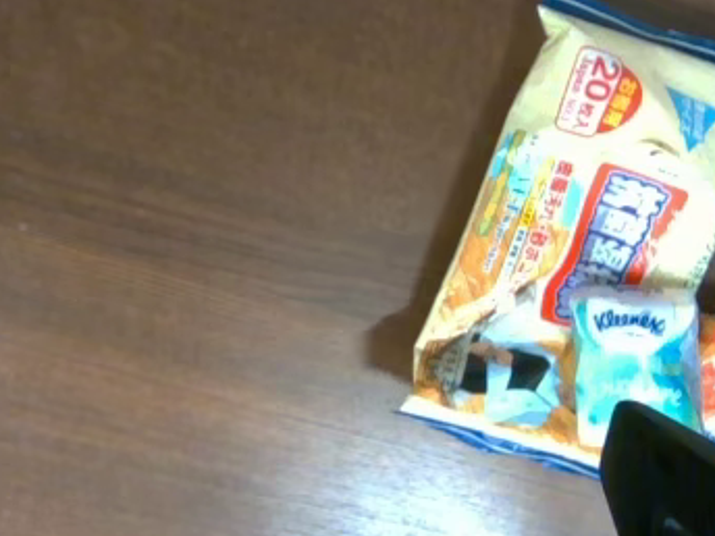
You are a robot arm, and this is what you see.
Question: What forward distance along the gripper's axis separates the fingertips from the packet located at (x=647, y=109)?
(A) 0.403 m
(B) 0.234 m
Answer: B

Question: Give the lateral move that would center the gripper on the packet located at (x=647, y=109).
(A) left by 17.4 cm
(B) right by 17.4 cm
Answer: B

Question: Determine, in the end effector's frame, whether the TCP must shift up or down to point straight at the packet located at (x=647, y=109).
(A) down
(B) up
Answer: A

